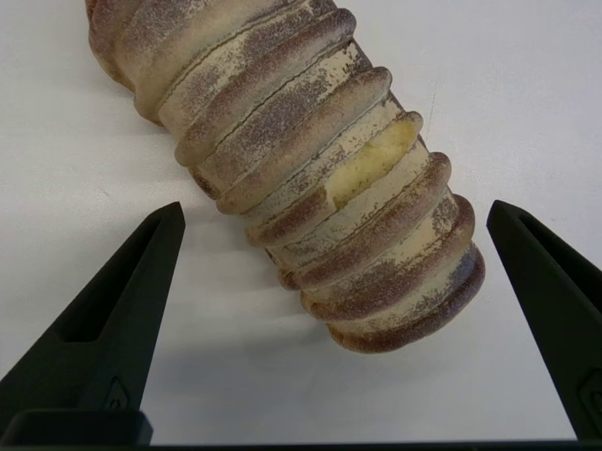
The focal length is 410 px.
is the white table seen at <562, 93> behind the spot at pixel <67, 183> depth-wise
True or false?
True
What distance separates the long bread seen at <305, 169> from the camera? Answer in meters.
0.109 meters
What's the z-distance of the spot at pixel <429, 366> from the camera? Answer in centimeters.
16.5 centimeters
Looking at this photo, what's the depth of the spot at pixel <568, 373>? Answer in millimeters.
83 millimeters
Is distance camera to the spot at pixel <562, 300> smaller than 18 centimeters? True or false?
True
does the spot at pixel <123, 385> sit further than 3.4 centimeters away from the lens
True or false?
True
